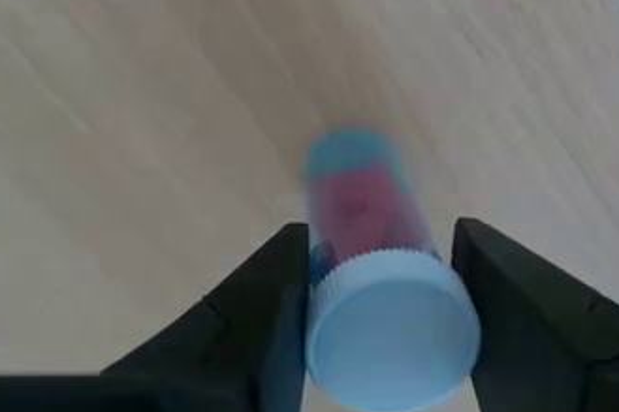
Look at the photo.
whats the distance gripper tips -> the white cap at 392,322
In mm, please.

25 millimetres.

